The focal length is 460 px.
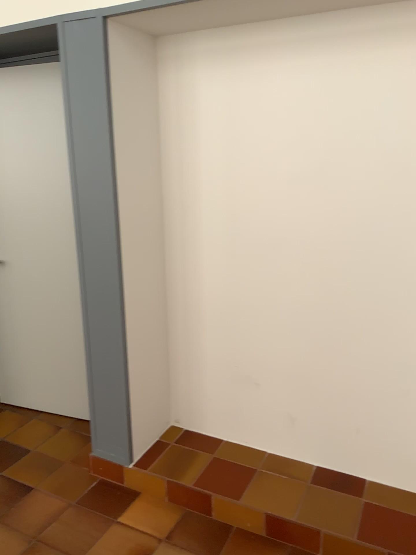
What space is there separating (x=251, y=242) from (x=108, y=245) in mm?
664

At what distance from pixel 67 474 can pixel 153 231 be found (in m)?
1.34

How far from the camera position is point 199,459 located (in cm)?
234

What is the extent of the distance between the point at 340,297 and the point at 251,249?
1.52 ft

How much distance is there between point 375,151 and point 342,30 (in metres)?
0.49

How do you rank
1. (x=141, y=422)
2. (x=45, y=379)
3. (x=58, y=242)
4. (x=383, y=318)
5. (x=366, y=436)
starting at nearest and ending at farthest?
(x=383, y=318), (x=366, y=436), (x=141, y=422), (x=58, y=242), (x=45, y=379)

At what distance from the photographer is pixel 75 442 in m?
2.66

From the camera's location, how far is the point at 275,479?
2168mm

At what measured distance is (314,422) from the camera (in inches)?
88.1

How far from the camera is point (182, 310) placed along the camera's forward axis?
7.95 feet

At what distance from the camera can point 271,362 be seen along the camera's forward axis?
2270 millimetres

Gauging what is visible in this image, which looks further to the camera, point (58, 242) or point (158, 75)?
point (58, 242)

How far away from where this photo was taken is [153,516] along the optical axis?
2111mm

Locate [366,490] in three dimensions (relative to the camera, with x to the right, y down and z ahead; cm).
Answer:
(73, 100, 210)

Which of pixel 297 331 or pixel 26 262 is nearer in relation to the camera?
pixel 297 331

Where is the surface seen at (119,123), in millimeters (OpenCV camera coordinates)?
(-391, -656, 2039)

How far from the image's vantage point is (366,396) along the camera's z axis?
2092 mm

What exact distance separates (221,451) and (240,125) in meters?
1.63

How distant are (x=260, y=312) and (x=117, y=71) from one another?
127 cm

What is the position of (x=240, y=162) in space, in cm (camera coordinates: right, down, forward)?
(15, -50, 211)

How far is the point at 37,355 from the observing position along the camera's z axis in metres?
2.89

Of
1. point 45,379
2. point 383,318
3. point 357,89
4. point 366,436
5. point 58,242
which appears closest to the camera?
point 357,89

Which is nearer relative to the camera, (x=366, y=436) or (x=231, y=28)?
(x=231, y=28)
